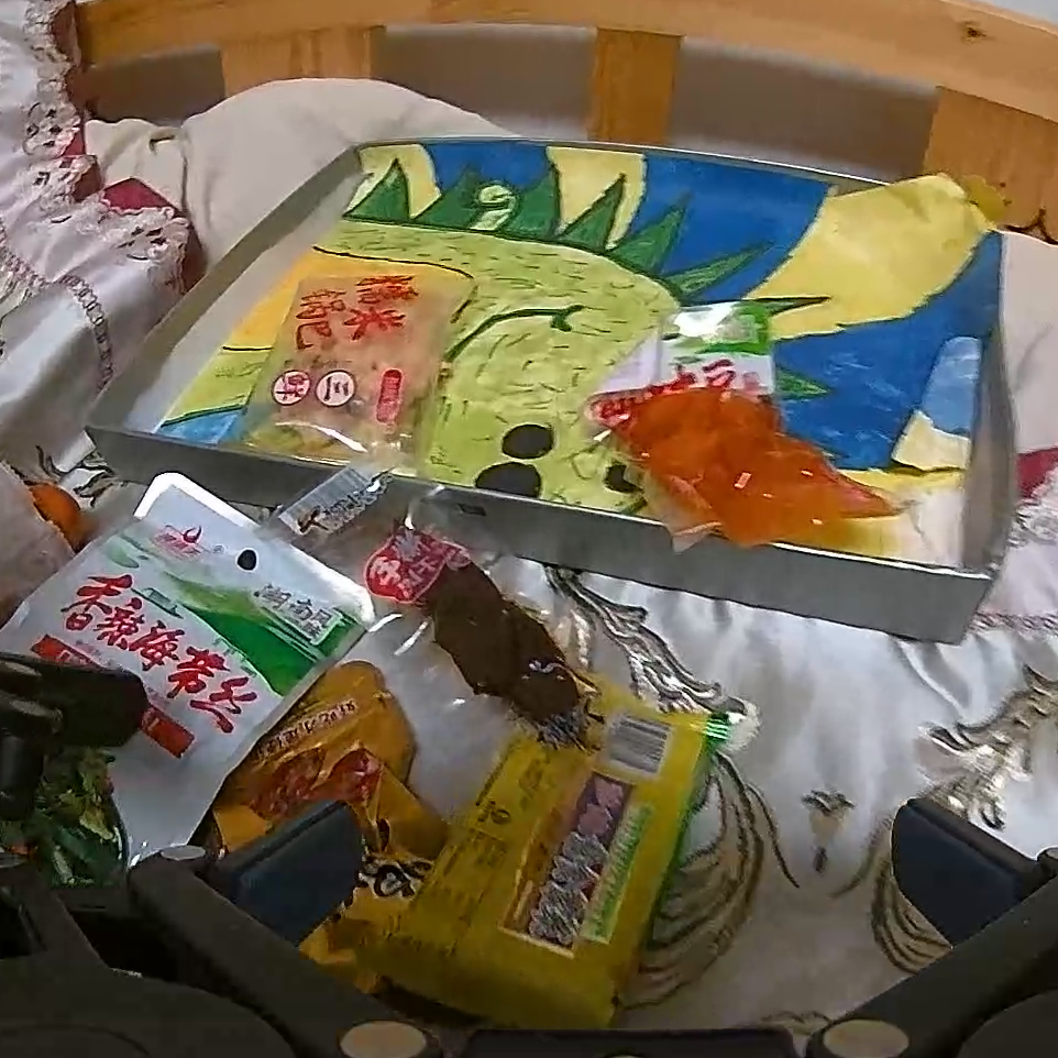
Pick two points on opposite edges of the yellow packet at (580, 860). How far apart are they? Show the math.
Actual size ~ 5.0 cm
Opposite edges: (462, 816), (662, 891)
Size in pixels = sqrt((662 - 462)**2 + (891 - 816)**2) = 214 px
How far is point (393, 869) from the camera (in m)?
0.187
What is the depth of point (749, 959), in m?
0.178
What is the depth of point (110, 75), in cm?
42.6
